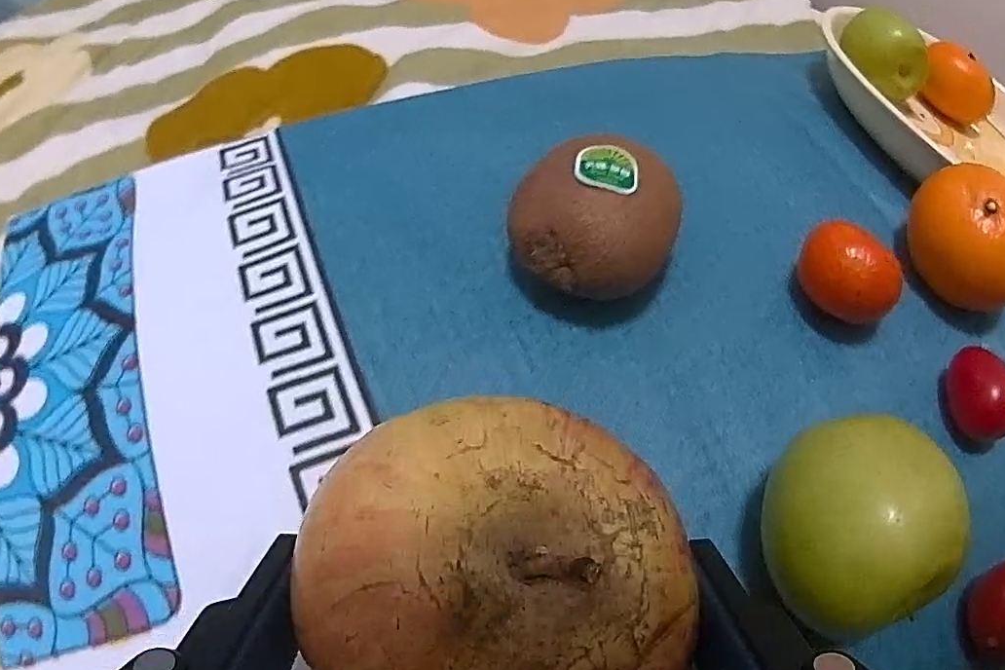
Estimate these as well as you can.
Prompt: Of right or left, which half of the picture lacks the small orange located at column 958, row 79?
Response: left

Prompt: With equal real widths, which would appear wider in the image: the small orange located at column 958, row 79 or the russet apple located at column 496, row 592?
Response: the russet apple

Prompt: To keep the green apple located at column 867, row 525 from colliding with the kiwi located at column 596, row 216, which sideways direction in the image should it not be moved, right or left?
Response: left

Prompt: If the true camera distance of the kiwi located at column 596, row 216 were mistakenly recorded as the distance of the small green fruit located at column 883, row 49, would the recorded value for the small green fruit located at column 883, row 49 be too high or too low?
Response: too low

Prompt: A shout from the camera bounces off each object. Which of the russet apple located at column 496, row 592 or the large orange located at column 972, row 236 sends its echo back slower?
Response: the large orange

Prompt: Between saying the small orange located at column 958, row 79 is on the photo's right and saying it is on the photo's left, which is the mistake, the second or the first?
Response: the second

